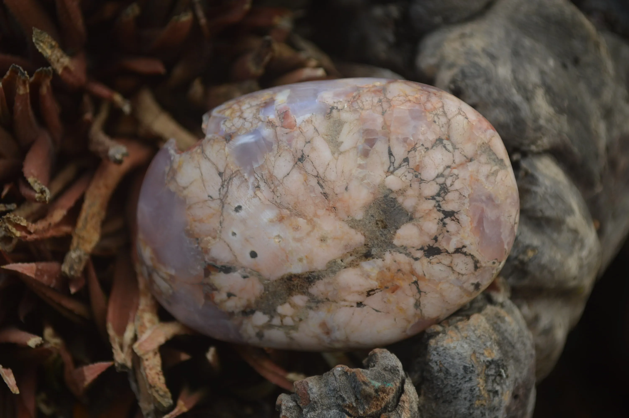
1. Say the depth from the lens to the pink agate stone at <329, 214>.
103 mm
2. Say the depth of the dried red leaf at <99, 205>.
117 mm
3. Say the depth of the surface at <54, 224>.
113 mm
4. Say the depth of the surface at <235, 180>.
106 mm
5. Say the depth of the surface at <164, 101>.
128 mm
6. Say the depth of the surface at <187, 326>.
114 mm
